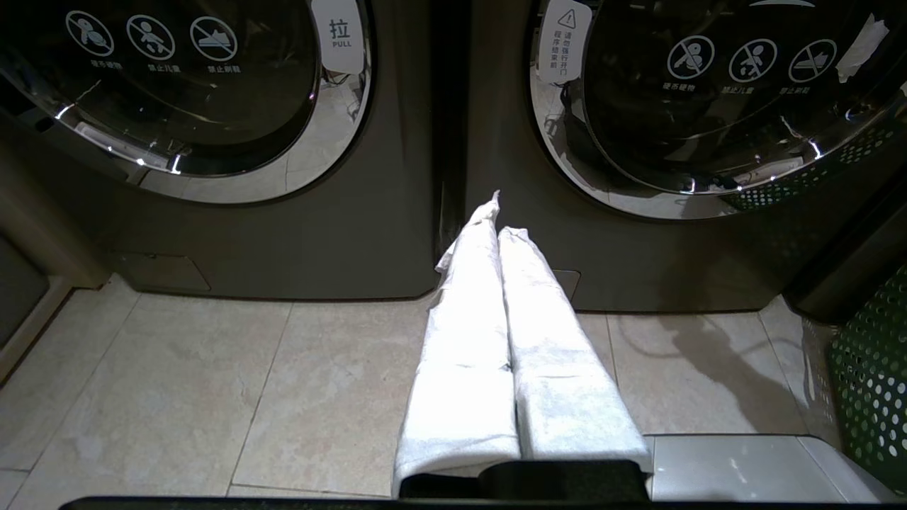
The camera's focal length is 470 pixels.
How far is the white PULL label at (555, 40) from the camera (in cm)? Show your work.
Actual span ≈ 5.5 cm
Endpoints: (539, 37), (583, 46)
Span in pixels = √((583 - 539)² + (46 - 37)²) = 45 px
Distance = focal length · actual span / span in pixels = 470 · 5.5 / 45 = 57.4 cm
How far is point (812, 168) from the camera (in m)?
0.681
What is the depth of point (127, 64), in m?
0.604
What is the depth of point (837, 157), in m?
0.670
